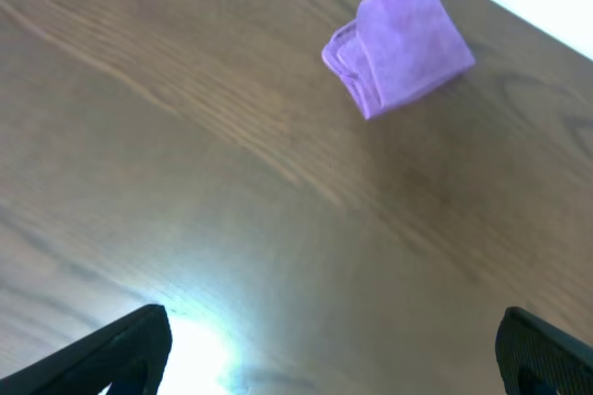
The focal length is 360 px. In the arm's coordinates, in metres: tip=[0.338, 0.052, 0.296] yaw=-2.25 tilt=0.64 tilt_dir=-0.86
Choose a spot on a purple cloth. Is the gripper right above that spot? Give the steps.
Purple cloth: pixel (397, 52)
Going straight down, the gripper lands at: (290, 276)
Error right in the picture: about 0.112 m
Error up in the picture: about 0.254 m
Picture right, in the arm's axes = (cos(yaw), sin(yaw)) = (cos(-2.25), sin(-2.25)) = (-0.628, -0.778)
Picture up, in the arm's axes = (-sin(yaw), cos(yaw)) = (0.778, -0.628)
Move = error right * picture right + error up * picture up = 0.112 * (-0.628, -0.778) + 0.254 * (0.778, -0.628) = (0.127, -0.247) m
Goal = tip + move = (0.338, 0.052) + (0.127, -0.247) = (0.465, -0.195) m
Length of the move = sqrt(0.127^2 + (-0.247)^2) = 0.278 m
Lined up (within 0.02 m)? 0.278 >= 0.02, so no
